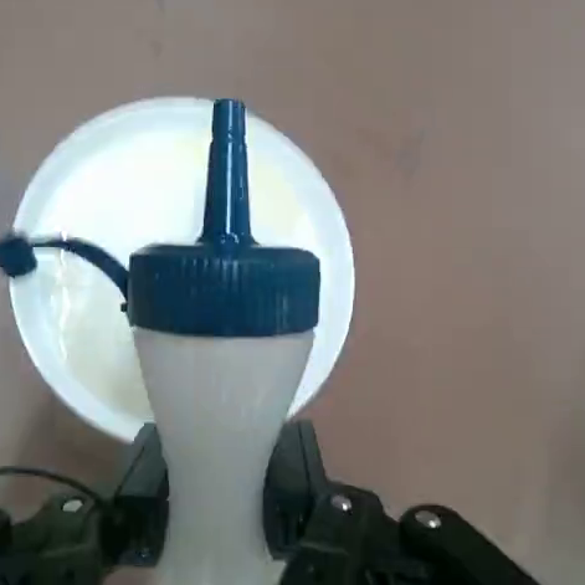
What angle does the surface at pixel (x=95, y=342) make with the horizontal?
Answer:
10 degrees
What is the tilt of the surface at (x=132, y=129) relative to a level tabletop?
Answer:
31 degrees
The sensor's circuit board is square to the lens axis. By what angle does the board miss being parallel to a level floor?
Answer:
26 degrees
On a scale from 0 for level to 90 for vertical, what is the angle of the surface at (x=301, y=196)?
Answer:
29 degrees
